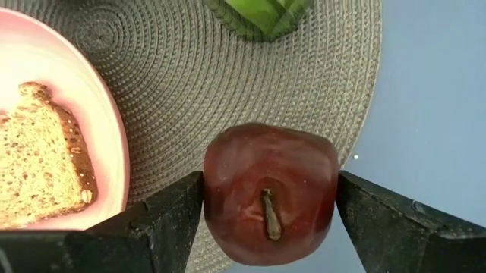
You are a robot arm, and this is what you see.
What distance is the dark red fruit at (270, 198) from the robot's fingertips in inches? 0.8
